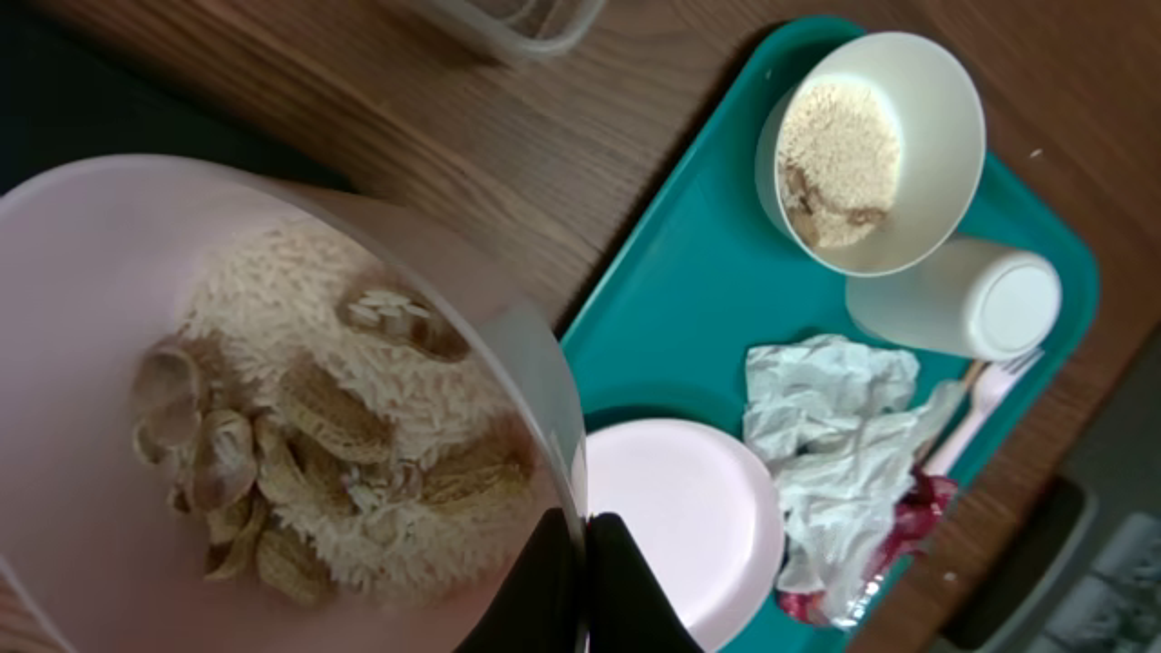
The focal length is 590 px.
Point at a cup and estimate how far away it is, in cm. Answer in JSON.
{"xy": [969, 305], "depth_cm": 28.5}
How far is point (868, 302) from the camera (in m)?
0.344
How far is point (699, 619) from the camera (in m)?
0.393
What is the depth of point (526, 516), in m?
0.113
